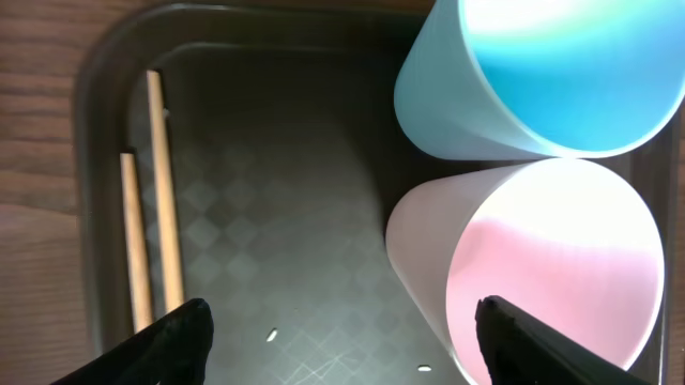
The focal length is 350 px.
Still short of the light blue cup located at column 538, row 78 after the jaws advance 20 cm straight ahead? No.
Tell me whether the light blue cup located at column 538, row 78 is above or below the gripper axis in the wrist view, and how far. 5.3 cm up.
left or right of the jaws: the light blue cup located at column 538, row 78 Right.
